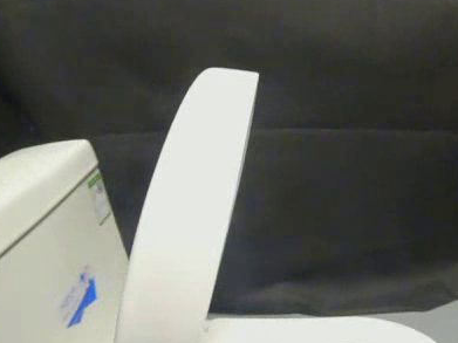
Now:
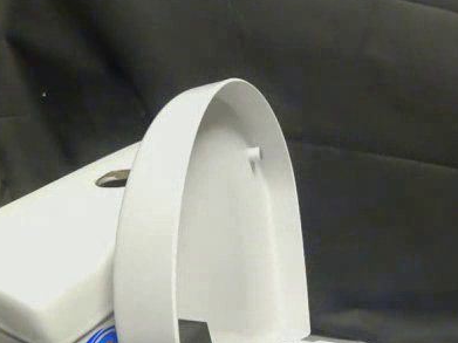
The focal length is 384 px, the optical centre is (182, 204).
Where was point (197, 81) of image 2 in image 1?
[75, 91]
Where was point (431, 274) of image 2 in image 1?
[348, 237]
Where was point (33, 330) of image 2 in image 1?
out of view
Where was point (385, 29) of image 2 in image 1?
[245, 9]
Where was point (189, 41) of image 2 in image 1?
[61, 53]
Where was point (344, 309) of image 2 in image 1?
[269, 284]
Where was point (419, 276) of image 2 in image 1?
[336, 241]
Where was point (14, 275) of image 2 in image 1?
out of view
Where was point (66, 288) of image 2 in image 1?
out of view
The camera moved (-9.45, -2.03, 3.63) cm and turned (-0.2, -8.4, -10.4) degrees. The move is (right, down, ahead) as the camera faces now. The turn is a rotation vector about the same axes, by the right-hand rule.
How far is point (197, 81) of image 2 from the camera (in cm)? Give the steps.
Match in image 1: (75, 91)
Lens distortion: too large to triangulate
Depth by eye: about 77.0 cm
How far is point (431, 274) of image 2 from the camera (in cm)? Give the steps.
Match in image 1: (348, 237)
Lens distortion: too large to triangulate
Depth by eye: about 76.8 cm
